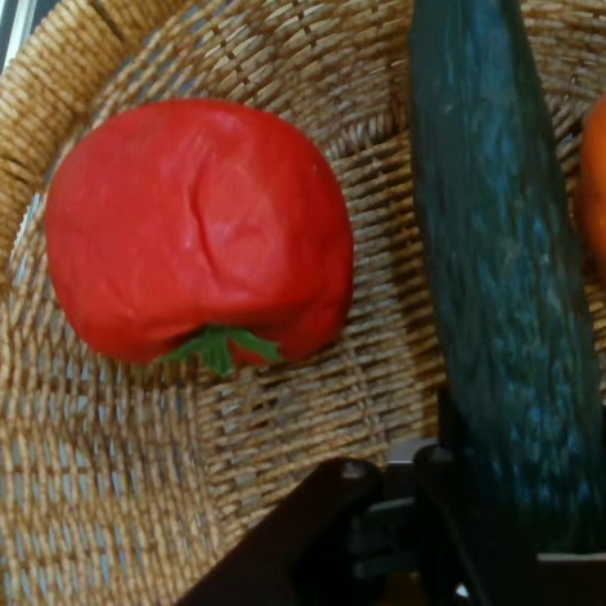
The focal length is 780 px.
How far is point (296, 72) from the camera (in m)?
0.240
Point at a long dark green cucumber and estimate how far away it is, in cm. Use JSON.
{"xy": [502, 259], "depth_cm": 14.7}
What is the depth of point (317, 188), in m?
0.198
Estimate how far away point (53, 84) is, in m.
0.208
